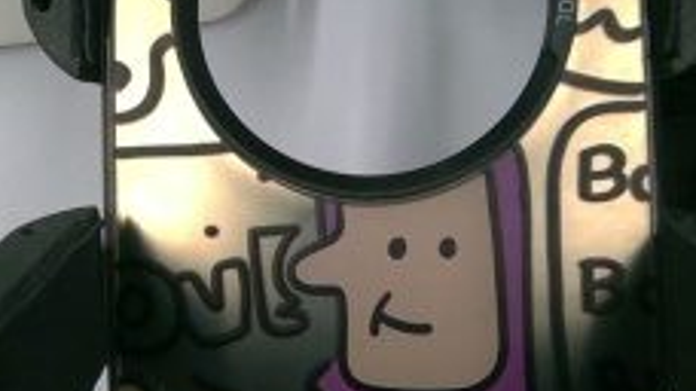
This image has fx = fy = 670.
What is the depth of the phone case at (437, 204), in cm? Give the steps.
Physical size: about 7.2 cm
Edges: (111, 204), (648, 204)
Apparent size = 648 - 111 = 537 px
Depth = focal length * physical size / apparent size = 670 * 7.2 / 537 = 9.0 cm
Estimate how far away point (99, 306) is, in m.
0.089
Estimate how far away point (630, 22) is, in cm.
8.7
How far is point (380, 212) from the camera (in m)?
0.087
